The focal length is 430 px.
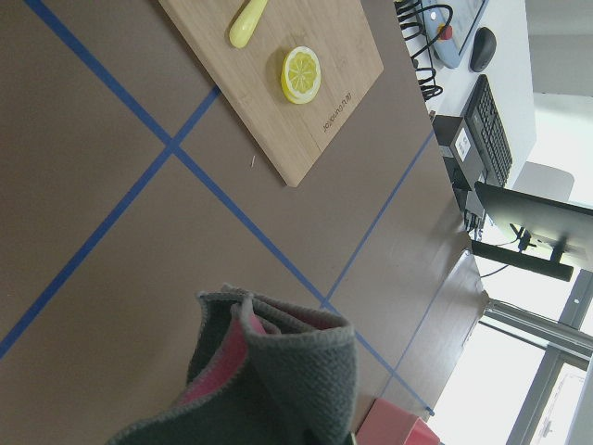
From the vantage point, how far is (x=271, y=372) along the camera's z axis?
123 mm

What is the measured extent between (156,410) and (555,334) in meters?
1.235

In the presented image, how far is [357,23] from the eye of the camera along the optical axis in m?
0.573

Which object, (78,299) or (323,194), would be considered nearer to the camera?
(78,299)

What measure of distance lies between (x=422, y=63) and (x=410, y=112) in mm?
189

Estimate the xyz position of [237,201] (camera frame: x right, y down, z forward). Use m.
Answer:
(-0.072, -0.029, 0.527)

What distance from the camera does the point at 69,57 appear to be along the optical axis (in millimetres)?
356

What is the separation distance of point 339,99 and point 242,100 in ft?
0.558

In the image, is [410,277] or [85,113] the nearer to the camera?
[85,113]

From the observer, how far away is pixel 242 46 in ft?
1.469

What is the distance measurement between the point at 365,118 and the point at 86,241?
1.437ft

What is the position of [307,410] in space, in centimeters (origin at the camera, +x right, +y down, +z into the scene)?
(0.3, 5.2, 12.1)

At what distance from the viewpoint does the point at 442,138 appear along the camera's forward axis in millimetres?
1003

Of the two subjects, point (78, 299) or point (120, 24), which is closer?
point (120, 24)

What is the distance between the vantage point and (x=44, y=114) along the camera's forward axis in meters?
0.353

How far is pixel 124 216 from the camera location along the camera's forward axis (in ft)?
1.401

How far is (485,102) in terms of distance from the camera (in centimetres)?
116.4

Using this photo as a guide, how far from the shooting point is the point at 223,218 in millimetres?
518

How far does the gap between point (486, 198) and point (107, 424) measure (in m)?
0.892

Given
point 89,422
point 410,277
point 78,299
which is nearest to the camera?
point 78,299

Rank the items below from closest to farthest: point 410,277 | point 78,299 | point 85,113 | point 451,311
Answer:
point 85,113 < point 78,299 < point 410,277 < point 451,311

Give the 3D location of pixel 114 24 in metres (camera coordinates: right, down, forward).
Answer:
(-0.158, -0.174, 0.373)

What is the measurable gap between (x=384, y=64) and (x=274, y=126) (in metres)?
0.255
